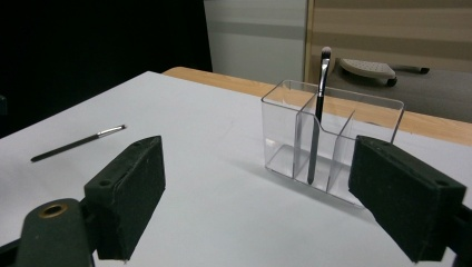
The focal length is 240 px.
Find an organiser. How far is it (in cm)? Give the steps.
Position in the image: (308, 147)
Edge pixels: (304, 182), (338, 89)
Apparent span = √((338 - 304)² + (182 - 89)²) = 99 px
Physical span ≈ 11.2 cm
Depth = focal length × physical span / apparent span = 240 × 11.2 / 99 = 27.2 cm
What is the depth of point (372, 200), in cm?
8.7
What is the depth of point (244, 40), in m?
1.620
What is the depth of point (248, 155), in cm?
34.1
